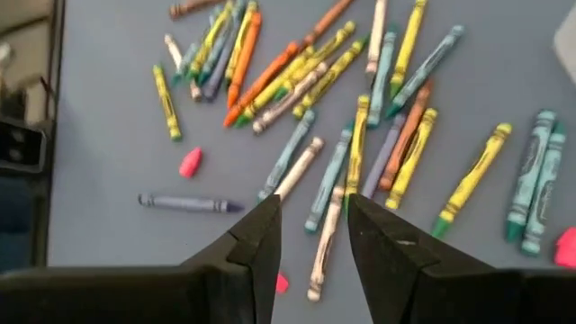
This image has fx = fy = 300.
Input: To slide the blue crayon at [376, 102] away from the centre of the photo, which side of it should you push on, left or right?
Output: left
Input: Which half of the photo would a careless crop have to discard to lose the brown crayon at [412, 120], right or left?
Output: right
